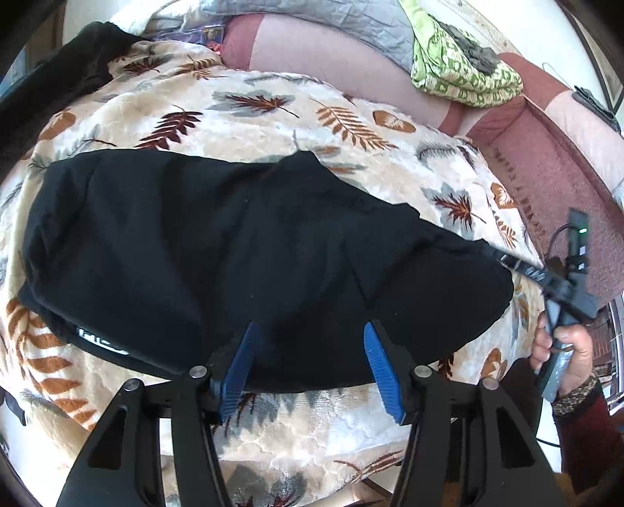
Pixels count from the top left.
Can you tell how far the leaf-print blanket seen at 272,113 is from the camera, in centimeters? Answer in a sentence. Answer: In this image, the depth of the leaf-print blanket seen at 272,113 is roughly 32.4 centimeters.
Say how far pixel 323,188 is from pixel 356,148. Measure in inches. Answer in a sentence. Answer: A string stretched from pixel 323,188 to pixel 356,148 would measure 6.0 inches.
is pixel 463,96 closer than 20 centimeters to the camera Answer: No
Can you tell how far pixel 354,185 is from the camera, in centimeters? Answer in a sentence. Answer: The camera sees pixel 354,185 at a depth of 28.5 centimeters.
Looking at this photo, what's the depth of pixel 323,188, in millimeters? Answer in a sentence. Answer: In camera coordinates, pixel 323,188 has a depth of 240 millimeters.
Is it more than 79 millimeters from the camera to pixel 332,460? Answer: Yes
